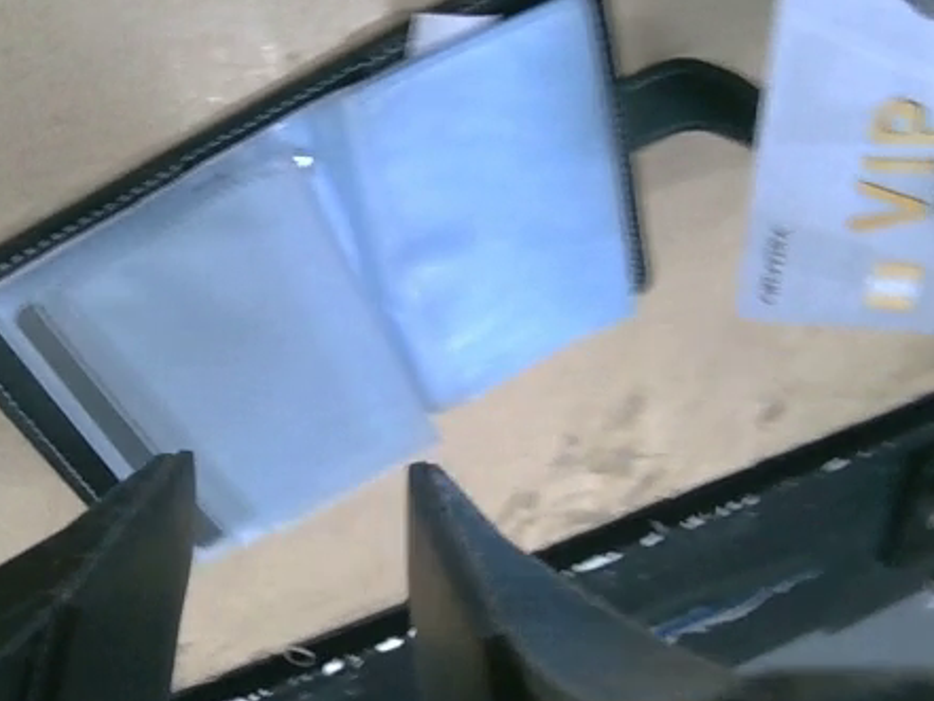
Prompt: What lateral offset separates the card holder at (229, 318) from the gripper's fingertips? Reply in plain English.
Response: 1.7 cm left to line up with the card holder at (229, 318).

Prompt: How far forward of the tool tip is the card holder at (229, 318), along the tool axis? Reply in plain English.
Response: The card holder at (229, 318): 5.3 cm.

